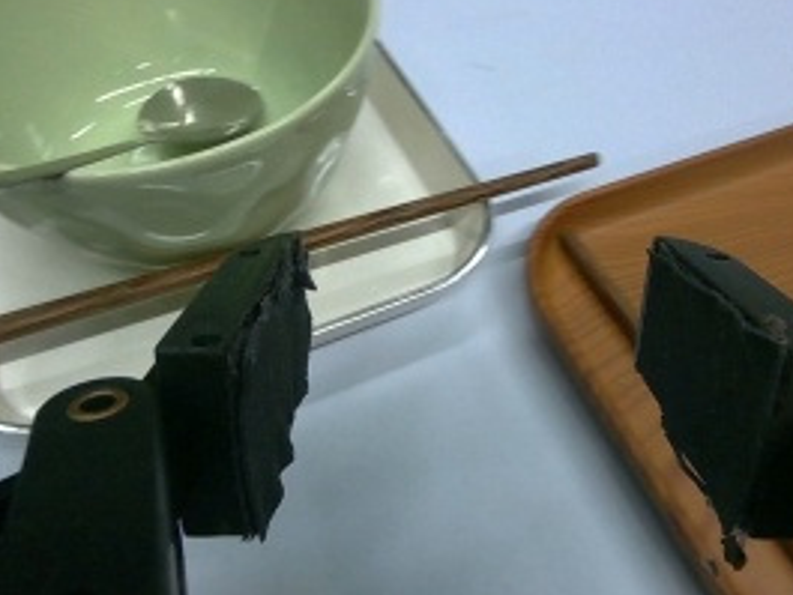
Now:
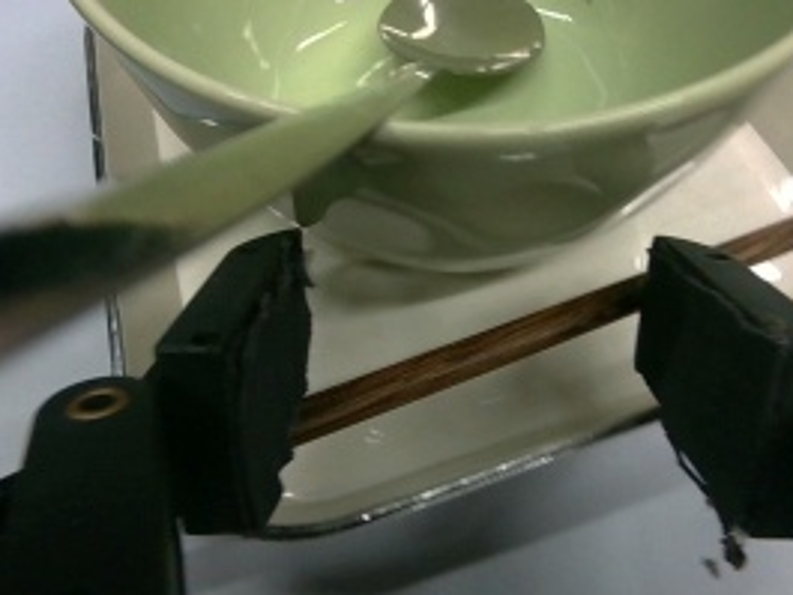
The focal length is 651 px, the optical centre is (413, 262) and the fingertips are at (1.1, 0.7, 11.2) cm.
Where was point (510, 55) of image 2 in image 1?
[234, 123]
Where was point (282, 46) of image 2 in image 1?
[60, 136]
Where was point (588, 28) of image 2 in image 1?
[294, 103]
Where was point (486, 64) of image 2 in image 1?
[217, 132]
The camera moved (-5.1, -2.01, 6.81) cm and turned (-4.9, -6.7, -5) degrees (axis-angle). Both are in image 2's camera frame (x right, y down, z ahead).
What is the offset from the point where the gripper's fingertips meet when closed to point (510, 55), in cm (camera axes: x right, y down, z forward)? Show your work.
In image 1: (234, 123)
Lens distortion: small
Without the rotation = (234, 123) rotated by (4.9, 6.7, 5) degrees = (326, 56)
Disparity in x = 326 − 510 = -184 px
Pixels from centre = 326 − 413 = -87 px
Depth = (focal length × move right − pixels from centre × move ahead) / disparity = (651 × (-5.1) − (-87) × 6.81) / (-184) = (-3320.1 − (-592.47)) / (-184) = -2727.63 / (-184) = 14.8 cm
Right of the camera = (x − centre x) × depth / focal length = (510 − 413) × 14.8 / 651 = 2.2 cm
Down from the camera = (y − centre y) × depth / focal length = (55 − 262) × 14.8 / 651 = -4.7 cm
From the fingertips = (right, down, depth) − fingertips = (2.2, -4.7, 14.8) − (1.1, 0.7, 11.2) = (1.1, -5.4, 3.6) cm
Would closing now pinch that exact spot? no
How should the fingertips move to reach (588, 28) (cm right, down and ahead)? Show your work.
In image 1: (294, 103)
Lens distortion: small
Without the rotation = (294, 103) rotated by (4.9, 6.7, 5) degrees = (386, 38)
Disparity in x = 386 − 588 = -202 px
Pixels from centre = 386 − 413 = -27 px
Depth = (focal length × move right − pixels from centre × move ahead) / disparity = (651 × (-5.1) − (-27) × 6.81) / (-202) = (-3320.1 − (-183.87)) / (-202) = -3136.23 / (-202) = 15.5 cm
Right of the camera = (x − centre x) × depth / focal length = (588 − 413) × 15.5 / 651 = 4.2 cm
Down from the camera = (y − centre y) × depth / focal length = (28 − 262) × 15.5 / 651 = -5.6 cm
From the fingertips = (right, down, depth) − fingertips = (4.2, -5.6, 15.5) − (1.1, 0.7, 11.2) = (3.1, -6.3, 4.3) cm
Would closing now pinch that exact spot? no
